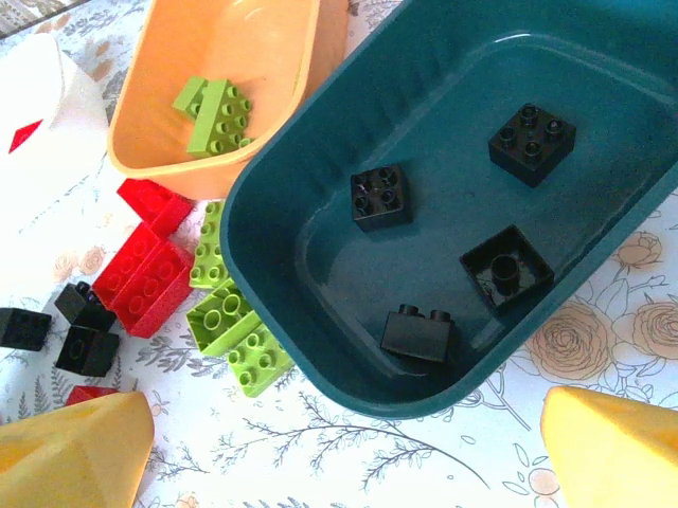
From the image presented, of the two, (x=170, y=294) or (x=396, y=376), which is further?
(x=170, y=294)

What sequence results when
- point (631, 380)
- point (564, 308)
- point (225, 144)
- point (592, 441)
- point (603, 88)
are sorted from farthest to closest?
point (225, 144)
point (603, 88)
point (564, 308)
point (631, 380)
point (592, 441)

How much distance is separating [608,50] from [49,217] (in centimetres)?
48.3

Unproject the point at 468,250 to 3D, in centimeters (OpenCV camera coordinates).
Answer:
(7.0, -0.2, 23.0)

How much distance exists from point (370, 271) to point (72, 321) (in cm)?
22.1

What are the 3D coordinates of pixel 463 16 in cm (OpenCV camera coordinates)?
(7.4, -14.4, 24.8)

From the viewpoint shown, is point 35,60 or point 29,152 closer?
point 29,152

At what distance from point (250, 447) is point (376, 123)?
0.212m

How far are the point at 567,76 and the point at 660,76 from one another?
0.045 m

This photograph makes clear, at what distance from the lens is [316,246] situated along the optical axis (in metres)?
0.268

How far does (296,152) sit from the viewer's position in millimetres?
239

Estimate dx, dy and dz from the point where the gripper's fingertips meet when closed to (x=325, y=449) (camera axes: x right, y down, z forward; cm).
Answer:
(-1.0, 7.2, 13.3)

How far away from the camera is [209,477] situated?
24.7 centimetres

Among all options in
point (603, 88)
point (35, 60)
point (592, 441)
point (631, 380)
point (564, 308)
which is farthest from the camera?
point (35, 60)

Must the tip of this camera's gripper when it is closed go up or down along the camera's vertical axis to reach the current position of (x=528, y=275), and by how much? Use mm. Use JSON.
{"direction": "up", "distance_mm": 25}

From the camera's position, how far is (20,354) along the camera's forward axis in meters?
0.354

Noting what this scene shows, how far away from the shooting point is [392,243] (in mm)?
248

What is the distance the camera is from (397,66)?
0.804 feet

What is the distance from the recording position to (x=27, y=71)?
434 millimetres

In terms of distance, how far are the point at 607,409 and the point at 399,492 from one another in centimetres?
15.7

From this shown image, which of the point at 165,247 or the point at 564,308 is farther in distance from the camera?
the point at 165,247

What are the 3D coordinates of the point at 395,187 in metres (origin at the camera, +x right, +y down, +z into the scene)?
(0.031, -0.038, 0.238)

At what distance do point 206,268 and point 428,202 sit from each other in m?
0.152

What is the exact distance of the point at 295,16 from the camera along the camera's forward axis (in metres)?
0.360

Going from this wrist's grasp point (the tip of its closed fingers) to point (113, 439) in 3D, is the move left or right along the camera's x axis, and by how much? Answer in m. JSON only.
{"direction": "left", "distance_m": 0.046}

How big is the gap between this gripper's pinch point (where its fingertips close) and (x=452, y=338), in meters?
0.114

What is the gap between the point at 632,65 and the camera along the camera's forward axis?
0.223m
